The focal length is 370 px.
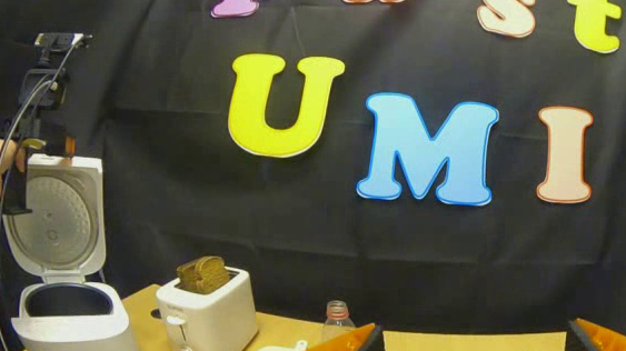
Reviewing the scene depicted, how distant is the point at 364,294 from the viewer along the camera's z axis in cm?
96.6

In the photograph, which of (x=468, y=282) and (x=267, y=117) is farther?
(x=267, y=117)

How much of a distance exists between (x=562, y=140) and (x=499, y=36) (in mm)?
414

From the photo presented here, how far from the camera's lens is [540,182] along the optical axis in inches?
32.56

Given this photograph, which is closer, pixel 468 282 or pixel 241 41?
pixel 468 282

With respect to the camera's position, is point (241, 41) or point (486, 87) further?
point (241, 41)

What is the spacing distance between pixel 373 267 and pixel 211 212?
21.05 inches

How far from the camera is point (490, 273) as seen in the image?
85.3 cm

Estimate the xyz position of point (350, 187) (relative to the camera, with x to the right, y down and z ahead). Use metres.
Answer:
(0.105, 0.036, 0.993)

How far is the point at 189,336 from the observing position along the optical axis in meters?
0.579

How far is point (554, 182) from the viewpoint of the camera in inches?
31.98

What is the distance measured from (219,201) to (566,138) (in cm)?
106.0

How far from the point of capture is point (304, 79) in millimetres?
1057

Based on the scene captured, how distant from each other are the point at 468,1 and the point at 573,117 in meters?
0.537

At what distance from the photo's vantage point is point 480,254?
2.846ft

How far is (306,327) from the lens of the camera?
0.804 meters

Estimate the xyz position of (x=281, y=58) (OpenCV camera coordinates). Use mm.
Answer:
(-123, -400, 1073)

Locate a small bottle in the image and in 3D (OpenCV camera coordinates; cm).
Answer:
(336, 317), at (1.8, 23.2, 49.5)

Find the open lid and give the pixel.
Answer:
(58, 217)

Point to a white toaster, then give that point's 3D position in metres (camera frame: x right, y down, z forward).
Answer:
[208, 322], at (-0.222, 0.290, 0.598)
